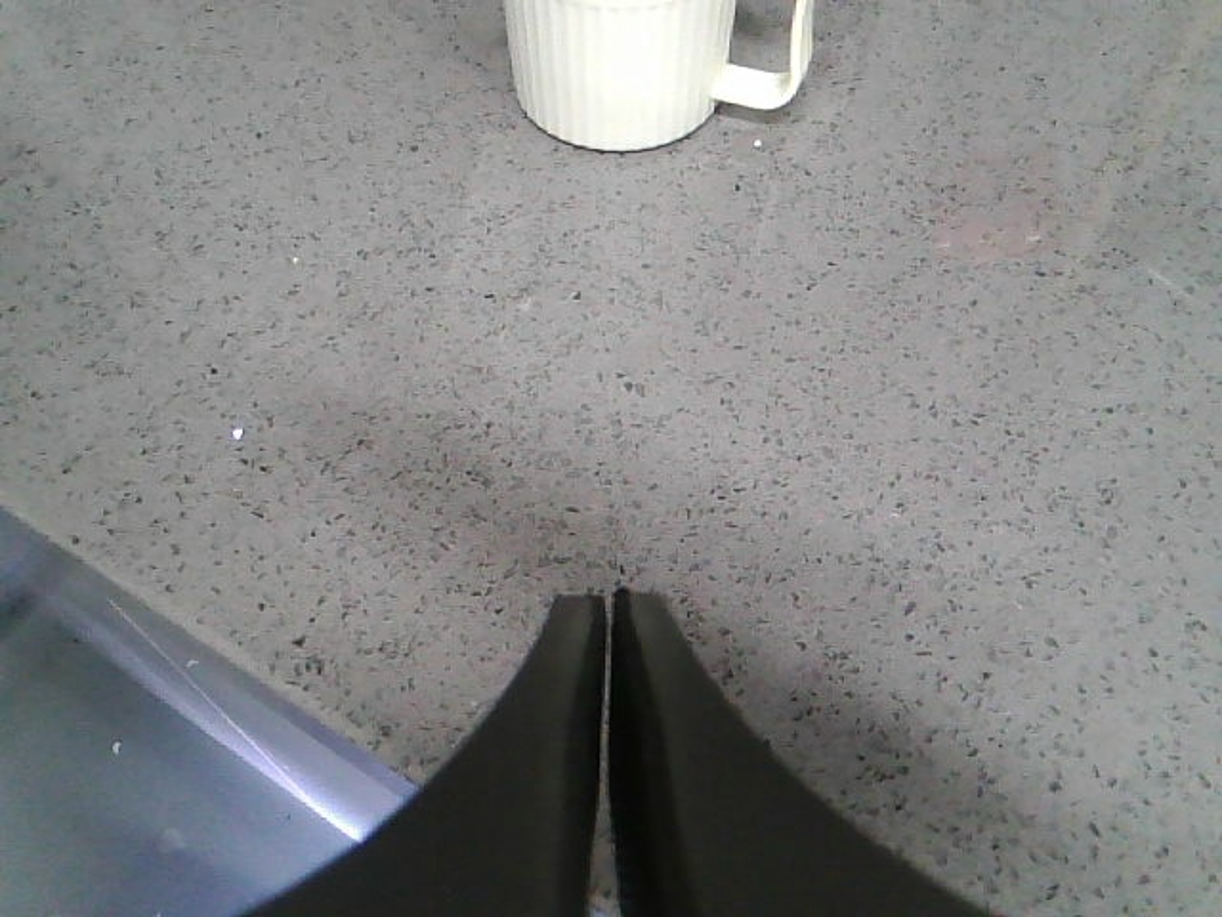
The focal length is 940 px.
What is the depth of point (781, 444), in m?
0.253
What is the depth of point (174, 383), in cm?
26.7
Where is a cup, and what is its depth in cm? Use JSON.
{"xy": [613, 75], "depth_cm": 29.9}
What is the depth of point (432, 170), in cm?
31.9
